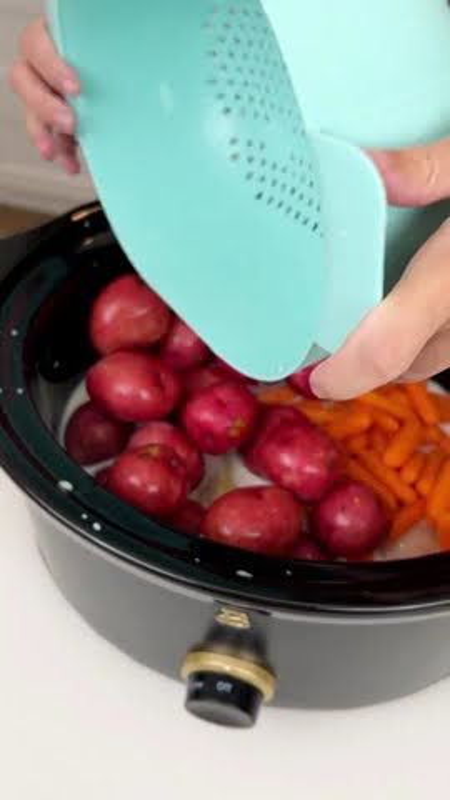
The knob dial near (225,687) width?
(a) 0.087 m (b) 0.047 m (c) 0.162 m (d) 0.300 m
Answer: b
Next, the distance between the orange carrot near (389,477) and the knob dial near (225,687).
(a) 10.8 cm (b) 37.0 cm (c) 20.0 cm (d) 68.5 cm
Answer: c
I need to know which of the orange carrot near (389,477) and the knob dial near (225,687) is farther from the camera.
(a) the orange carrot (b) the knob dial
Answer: a
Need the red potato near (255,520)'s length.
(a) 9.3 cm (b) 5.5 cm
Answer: b
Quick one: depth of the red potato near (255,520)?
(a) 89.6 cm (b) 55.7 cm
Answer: a
